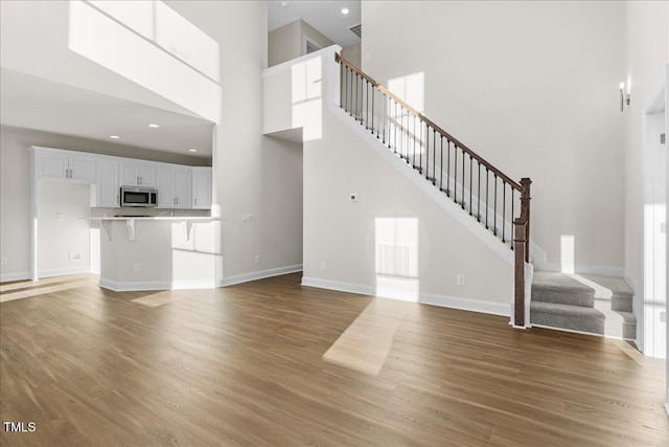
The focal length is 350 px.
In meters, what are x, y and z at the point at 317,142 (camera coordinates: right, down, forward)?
(-0.30, -1.38, 5.93)

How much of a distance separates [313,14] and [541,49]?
16.8ft

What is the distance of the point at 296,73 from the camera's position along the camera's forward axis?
6.21m

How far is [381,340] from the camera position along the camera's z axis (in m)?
3.32

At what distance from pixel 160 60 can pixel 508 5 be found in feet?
17.3

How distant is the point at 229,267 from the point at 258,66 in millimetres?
3876

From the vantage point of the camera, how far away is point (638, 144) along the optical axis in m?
3.44

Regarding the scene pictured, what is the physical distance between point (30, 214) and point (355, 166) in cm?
624

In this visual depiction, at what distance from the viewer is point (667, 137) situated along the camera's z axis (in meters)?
2.19

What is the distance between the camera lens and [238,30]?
6.31 meters

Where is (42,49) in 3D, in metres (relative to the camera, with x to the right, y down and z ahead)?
(-3.29, -1.96, 3.89)

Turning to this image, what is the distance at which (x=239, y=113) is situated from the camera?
6281 millimetres

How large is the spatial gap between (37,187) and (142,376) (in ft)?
19.7

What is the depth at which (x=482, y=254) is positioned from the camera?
14.1ft

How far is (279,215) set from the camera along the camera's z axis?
714cm

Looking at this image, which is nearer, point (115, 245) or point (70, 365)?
point (70, 365)

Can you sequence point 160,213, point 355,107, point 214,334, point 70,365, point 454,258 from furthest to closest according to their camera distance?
point 160,213, point 355,107, point 454,258, point 214,334, point 70,365

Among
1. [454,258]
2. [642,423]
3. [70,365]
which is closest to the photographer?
[642,423]

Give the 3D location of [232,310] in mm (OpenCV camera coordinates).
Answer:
(-1298, 1105, 4398)

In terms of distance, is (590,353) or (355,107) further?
(355,107)

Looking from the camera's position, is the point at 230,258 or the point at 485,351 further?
the point at 230,258

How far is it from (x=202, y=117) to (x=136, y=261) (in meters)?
2.56

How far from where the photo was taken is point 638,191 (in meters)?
3.37
